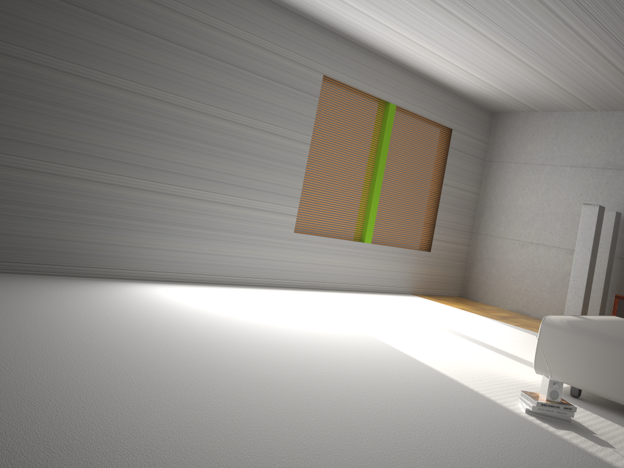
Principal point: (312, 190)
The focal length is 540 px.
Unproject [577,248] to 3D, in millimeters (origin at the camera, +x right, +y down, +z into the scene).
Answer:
(3370, 735, 6826)

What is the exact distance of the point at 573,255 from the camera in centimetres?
777

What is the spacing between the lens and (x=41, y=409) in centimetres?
214

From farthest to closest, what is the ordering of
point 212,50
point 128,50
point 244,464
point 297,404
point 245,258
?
point 245,258
point 212,50
point 128,50
point 297,404
point 244,464

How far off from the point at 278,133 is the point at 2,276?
121 inches

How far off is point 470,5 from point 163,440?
4552 mm

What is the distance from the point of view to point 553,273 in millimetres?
7944

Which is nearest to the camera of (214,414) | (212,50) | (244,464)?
(244,464)

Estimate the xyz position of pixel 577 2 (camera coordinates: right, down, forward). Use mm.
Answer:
(2280, -1618, 4618)

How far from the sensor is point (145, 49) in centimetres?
501

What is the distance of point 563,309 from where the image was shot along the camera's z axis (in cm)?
775

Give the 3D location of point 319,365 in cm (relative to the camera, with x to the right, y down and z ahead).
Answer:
(5, 112, 347)

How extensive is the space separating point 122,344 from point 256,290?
9.08 ft

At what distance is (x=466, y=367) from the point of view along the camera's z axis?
416 centimetres

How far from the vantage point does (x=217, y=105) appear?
5.57 meters

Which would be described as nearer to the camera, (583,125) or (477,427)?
(477,427)

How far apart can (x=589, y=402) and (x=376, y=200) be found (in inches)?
155

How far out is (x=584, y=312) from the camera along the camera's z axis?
22.1ft

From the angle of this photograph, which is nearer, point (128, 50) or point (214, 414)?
point (214, 414)

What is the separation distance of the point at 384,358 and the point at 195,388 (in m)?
1.74

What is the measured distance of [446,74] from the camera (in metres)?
7.40

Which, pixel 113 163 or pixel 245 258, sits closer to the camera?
pixel 113 163

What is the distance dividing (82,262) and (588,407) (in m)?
4.18
